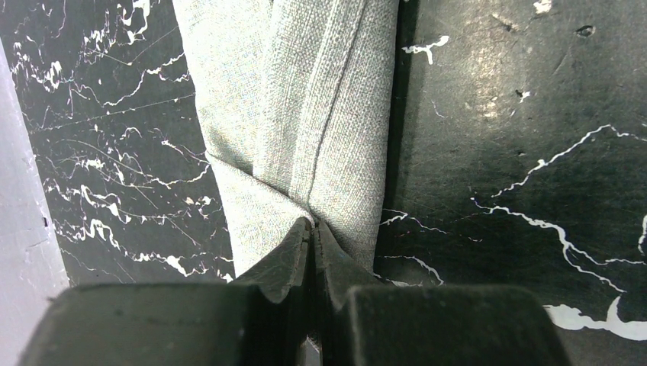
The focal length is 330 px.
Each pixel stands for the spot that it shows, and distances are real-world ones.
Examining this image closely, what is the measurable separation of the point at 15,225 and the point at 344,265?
1.945ft

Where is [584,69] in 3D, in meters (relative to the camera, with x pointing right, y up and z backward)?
(0.074, 0.032, -0.091)

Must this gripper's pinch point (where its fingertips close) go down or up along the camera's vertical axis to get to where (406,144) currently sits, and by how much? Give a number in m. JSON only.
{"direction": "up", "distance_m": 0.034}

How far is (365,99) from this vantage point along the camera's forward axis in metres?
0.12

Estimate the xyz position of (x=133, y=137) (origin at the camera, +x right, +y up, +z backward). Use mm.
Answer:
(-149, 39, -264)

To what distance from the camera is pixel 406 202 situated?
13.2cm

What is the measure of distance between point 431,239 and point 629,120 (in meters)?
0.07

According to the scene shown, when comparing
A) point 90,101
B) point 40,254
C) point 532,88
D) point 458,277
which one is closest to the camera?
point 532,88

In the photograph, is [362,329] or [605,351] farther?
[605,351]

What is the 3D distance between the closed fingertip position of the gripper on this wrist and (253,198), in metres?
0.03

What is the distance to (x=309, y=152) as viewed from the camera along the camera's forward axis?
0.445ft

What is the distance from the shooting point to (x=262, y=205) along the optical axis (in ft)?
0.52

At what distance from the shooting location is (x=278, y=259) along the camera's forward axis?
0.10 metres

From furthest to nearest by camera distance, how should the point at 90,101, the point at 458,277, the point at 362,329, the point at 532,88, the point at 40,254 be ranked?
the point at 40,254
the point at 90,101
the point at 458,277
the point at 532,88
the point at 362,329

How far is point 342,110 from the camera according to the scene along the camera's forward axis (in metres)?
0.12

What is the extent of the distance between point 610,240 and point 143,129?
275 mm

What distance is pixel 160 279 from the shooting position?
29.3 centimetres

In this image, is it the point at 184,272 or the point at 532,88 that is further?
the point at 184,272

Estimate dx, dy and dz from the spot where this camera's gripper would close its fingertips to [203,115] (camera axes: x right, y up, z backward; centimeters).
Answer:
(-6.1, 5.7, -3.3)

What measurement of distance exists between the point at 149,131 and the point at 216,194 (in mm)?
86

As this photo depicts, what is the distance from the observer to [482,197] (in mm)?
114

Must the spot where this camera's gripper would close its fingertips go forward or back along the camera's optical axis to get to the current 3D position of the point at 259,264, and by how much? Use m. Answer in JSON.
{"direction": "back", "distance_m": 0.056}

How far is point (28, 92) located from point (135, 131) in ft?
0.92

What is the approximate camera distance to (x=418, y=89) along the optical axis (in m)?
0.12

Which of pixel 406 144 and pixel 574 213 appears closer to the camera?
pixel 574 213

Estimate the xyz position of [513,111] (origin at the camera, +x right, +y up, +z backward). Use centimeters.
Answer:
(6.2, 2.4, -10.3)

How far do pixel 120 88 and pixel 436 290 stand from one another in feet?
0.97
